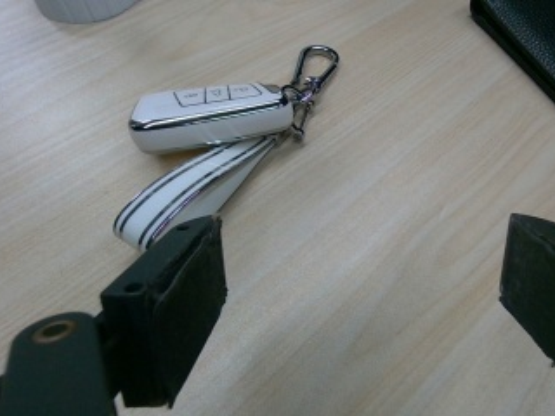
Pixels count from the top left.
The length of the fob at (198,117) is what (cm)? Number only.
6.5

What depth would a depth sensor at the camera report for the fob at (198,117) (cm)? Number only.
15.2

